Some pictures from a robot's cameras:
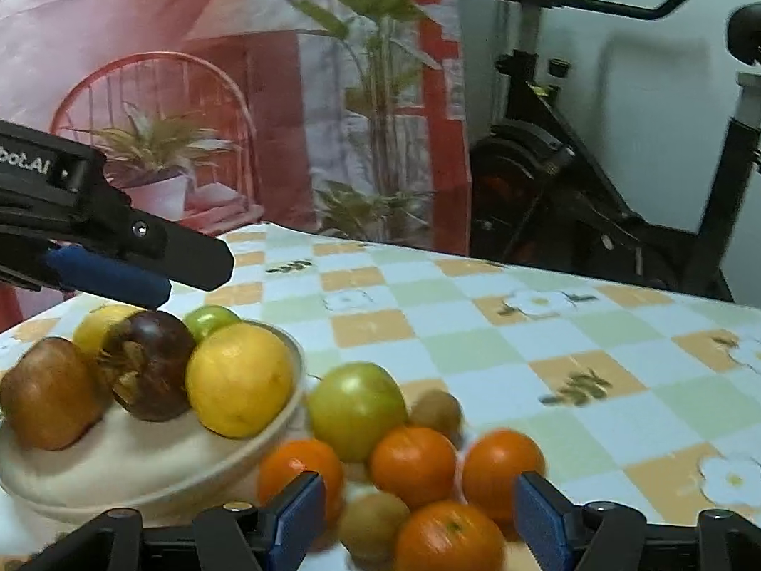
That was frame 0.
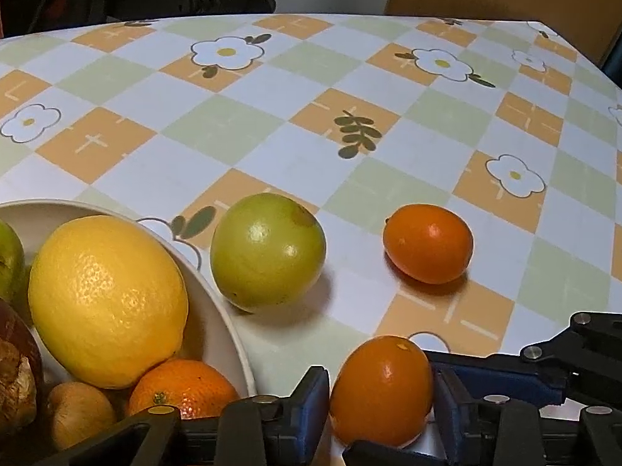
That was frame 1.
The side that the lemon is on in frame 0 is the left.
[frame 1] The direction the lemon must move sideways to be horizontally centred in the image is right.
